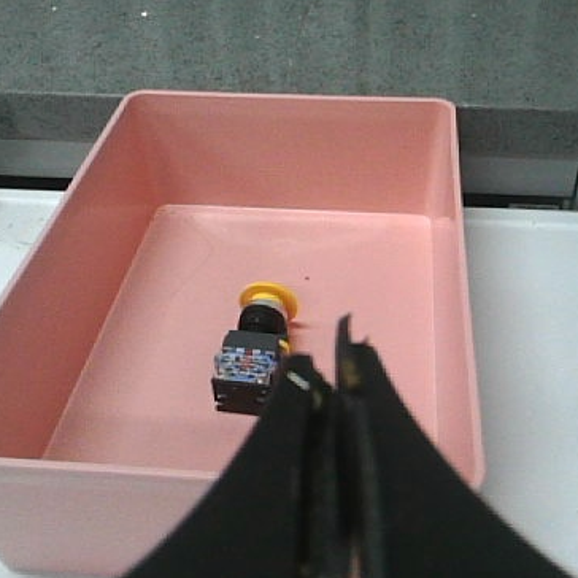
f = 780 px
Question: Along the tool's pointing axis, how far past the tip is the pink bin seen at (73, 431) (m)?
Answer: ~0.28m

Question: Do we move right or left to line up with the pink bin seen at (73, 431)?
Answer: left

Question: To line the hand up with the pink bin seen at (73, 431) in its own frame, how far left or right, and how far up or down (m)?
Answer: 0.14m left and 0.21m down

